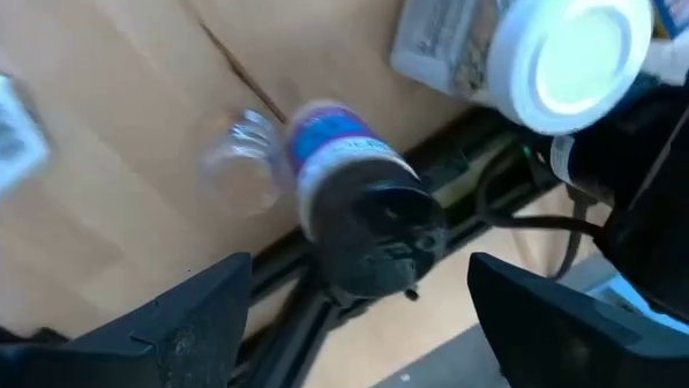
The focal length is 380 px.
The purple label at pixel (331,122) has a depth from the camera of 17 cm.
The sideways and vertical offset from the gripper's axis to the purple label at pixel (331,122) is 1 cm left and 3 cm up.
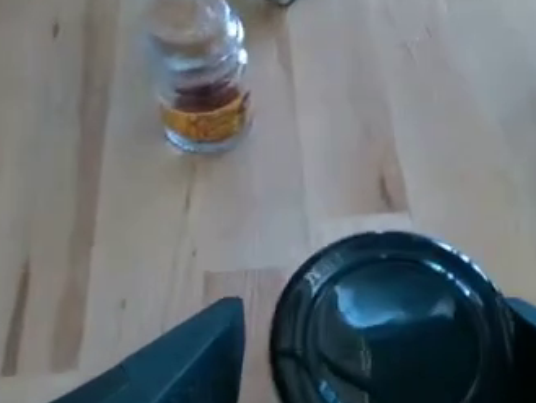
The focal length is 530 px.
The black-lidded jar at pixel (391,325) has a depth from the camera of 9 cm.
